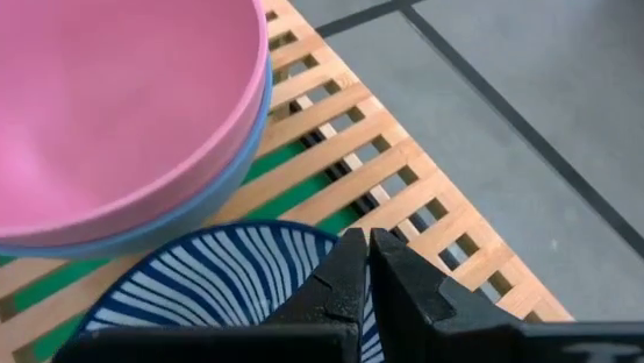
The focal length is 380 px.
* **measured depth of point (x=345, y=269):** 0.078 m
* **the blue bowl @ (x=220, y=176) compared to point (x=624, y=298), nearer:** the blue bowl @ (x=220, y=176)
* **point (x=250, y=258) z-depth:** 0.176 m
